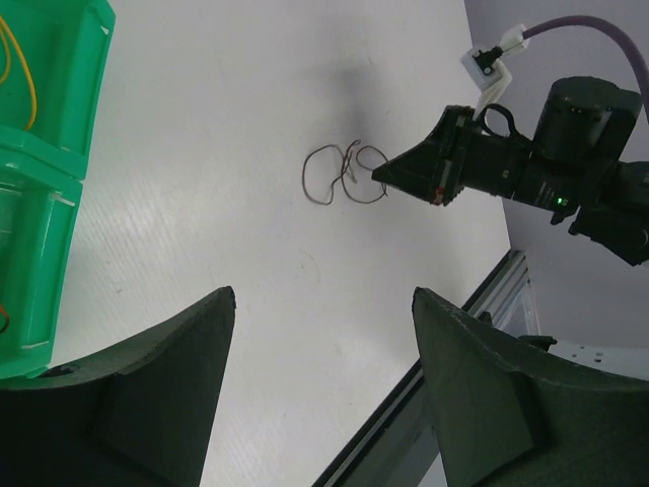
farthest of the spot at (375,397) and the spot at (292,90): The spot at (375,397).
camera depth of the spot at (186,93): 33.9cm.
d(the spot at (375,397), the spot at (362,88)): 39.5cm.
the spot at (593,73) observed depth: 63.5cm.
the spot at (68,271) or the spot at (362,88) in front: The spot at (68,271).
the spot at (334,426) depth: 47.6cm.
